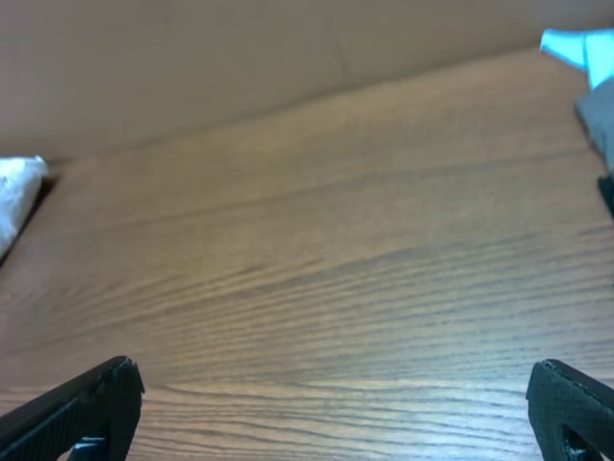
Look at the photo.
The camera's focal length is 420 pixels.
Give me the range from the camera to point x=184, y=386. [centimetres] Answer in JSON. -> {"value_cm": 39.2}
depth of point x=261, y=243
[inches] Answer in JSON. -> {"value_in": 17.9}
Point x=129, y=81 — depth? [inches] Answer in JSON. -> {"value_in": 22.6}
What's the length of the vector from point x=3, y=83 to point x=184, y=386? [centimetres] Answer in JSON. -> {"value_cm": 50.6}
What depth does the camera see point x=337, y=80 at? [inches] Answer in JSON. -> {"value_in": 21.4}
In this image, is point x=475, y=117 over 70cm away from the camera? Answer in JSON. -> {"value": false}
